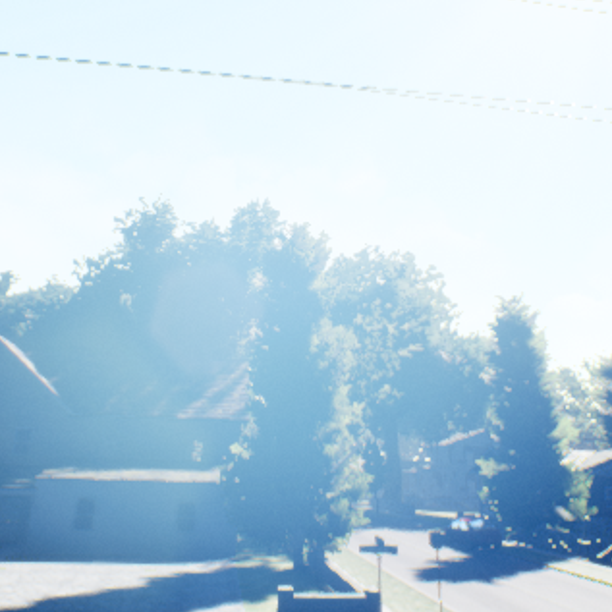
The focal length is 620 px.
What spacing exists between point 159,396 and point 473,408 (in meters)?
45.9

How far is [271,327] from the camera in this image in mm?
30657

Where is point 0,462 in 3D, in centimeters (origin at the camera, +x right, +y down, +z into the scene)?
(-1771, 886, 3675)

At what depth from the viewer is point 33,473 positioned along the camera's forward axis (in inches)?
1366

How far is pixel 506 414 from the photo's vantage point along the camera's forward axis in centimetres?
4162

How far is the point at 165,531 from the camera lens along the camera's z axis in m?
32.5

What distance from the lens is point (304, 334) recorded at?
98.1ft

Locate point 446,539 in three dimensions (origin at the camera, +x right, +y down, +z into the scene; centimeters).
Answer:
(890, 1466, 4195)

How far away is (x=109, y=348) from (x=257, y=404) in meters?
28.4

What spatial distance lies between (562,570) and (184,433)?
21.3 meters

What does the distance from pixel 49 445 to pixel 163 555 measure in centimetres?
1035

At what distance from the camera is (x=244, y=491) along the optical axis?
2899 centimetres

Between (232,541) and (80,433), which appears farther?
(80,433)

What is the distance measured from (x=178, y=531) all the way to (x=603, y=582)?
19510 millimetres

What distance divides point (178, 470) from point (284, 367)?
10.8m

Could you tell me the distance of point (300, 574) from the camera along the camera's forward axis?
27831mm

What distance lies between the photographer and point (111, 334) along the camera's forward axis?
175 feet

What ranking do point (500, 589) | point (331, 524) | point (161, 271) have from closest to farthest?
point (500, 589) < point (331, 524) < point (161, 271)

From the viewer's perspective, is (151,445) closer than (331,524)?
No

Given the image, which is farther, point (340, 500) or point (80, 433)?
point (80, 433)

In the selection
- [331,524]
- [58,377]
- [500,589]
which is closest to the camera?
[500,589]

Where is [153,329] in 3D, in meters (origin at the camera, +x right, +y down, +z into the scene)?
(-11.87, 1.62, 48.01)

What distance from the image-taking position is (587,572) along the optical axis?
30391 millimetres
